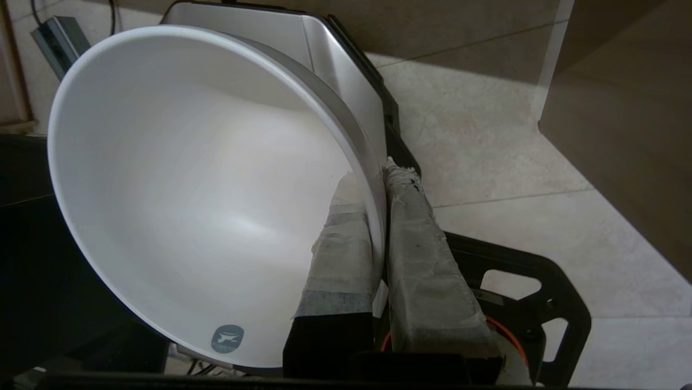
Question: Give the depth of point (x=340, y=53) relative to the camera. (Unit: metres) Reply in plain English.
Answer: Close to 0.51 metres.

Question: does point (x=400, y=76) exceed 2 metres in distance from the camera
Answer: no

Question: Less than 0.48 metres between the lens and point (x=666, y=42)?
Answer: yes

Question: What distance is point (x=509, y=58) from the camera at (metres)? Reply in plain English.
Answer: Around 0.67 metres.

Question: Find the depth of point (x=107, y=25). (Unit: metres) Reply in plain English.
Answer: 0.84 metres, roughly.

Question: Estimate depth: point (x=50, y=86). (Unit: metres) Reply in plain English.
Answer: I'd estimate 0.97 metres.

Question: Compute the depth of point (x=612, y=333) in camera coordinates. (Unit: metres) Reply in plain English.
Answer: 0.84 metres, roughly.

Question: How far does point (x=666, y=42) sit from point (x=50, y=86) (metres)? Reply in plain English.
Answer: I get 1.31 metres.

